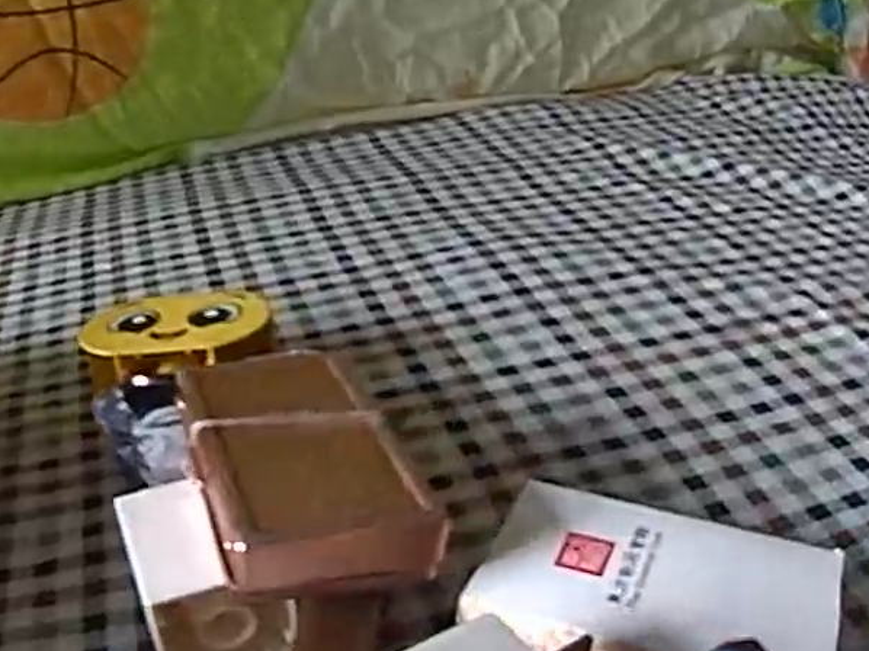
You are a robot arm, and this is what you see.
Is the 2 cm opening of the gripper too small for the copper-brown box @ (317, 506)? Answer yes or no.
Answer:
yes
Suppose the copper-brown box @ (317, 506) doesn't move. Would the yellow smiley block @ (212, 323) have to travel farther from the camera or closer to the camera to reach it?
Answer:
closer
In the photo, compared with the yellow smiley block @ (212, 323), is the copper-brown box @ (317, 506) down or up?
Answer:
down
